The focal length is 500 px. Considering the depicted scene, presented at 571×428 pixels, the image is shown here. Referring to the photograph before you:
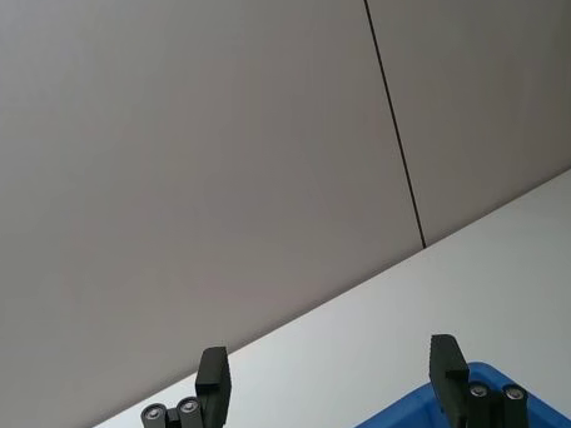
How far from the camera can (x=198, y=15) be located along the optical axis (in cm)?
48.3

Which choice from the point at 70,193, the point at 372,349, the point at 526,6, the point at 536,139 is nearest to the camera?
the point at 70,193

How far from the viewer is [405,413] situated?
311mm

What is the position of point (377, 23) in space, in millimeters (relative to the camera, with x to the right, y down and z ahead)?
(108, -225, 567)

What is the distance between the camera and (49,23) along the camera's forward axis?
1.414 ft

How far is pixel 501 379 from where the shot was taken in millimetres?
312

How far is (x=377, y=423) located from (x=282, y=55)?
1.233 ft

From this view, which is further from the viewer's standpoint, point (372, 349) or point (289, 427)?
point (372, 349)

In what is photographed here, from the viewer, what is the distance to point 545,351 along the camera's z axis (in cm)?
42.6

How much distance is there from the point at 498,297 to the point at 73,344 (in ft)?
1.42

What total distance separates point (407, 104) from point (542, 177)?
0.29 m

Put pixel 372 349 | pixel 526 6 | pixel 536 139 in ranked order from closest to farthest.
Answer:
pixel 372 349, pixel 526 6, pixel 536 139

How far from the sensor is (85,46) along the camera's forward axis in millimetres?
446

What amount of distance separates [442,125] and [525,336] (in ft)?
0.96

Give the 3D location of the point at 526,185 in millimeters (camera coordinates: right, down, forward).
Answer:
(362, -42, 725)

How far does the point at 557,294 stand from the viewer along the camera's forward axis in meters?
0.49

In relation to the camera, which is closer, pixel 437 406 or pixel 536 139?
pixel 437 406

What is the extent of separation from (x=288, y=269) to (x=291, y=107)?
186 millimetres

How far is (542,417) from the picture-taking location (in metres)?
0.28

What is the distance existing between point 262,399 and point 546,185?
535mm

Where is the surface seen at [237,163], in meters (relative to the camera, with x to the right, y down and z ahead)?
(-0.051, -0.054, 0.527)

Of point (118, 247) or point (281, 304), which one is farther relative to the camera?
point (281, 304)

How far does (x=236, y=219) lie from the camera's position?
53.8cm
